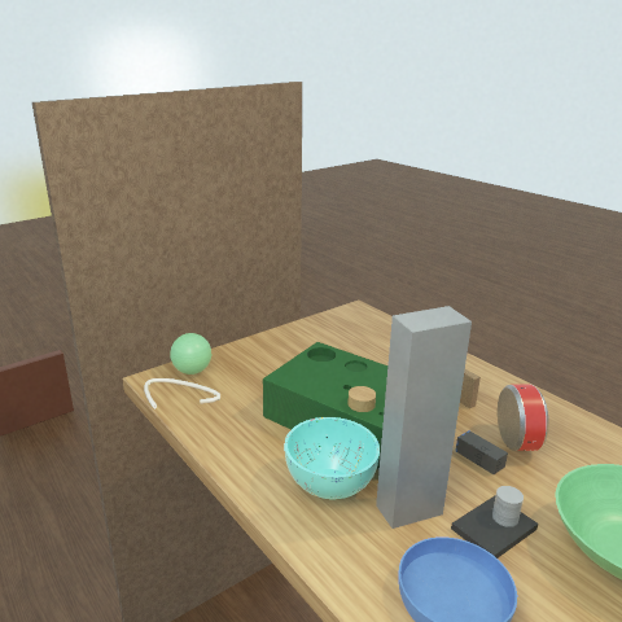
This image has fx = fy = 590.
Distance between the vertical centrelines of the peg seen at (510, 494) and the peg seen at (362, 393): 200 millimetres
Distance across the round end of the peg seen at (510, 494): 27 millimetres
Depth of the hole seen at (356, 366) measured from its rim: 4 millimetres
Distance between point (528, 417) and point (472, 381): 123 millimetres
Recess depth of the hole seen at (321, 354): 14 millimetres
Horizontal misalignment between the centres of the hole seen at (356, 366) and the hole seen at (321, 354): 58 millimetres
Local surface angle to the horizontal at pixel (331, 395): 0 degrees
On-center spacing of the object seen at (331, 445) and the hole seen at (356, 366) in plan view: 179 millimetres
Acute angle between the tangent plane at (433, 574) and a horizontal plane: 0 degrees
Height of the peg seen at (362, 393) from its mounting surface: 16 millimetres
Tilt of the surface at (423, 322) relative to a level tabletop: 1 degree
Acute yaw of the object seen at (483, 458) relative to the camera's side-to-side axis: 50 degrees
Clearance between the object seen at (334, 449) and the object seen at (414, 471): 6 millimetres
